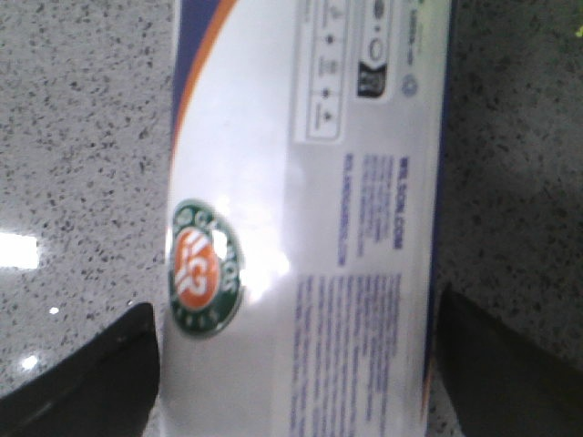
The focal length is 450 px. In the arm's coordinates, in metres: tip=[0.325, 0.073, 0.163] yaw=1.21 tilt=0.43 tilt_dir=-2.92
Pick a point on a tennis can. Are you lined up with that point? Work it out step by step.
Tennis can: pixel (305, 219)
Spot straight below the gripper: (300, 331)
Error right in the picture ≈ 0.008 m
Error up in the picture ≈ 0.030 m
Picture right, in the arm's axes = (cos(yaw), sin(yaw)) = (cos(1.21), sin(1.21)) = (0.353, 0.936)
Picture up, in the arm's axes = (-sin(yaw), cos(yaw)) = (-0.936, 0.353)
Move = error right × picture right + error up × picture up = 0.008 × (0.353, 0.936) + 0.030 × (-0.936, 0.353) = (-0.025, 0.018) m
New position = tip + move = (0.325, 0.073) + (-0.025, 0.018) = (0.300, 0.091) m
Length of the move = √((-0.025)² + 0.018²) = 0.031 m
Lined up (within 0.02 m)? 0.031 ≥ 0.02, so no
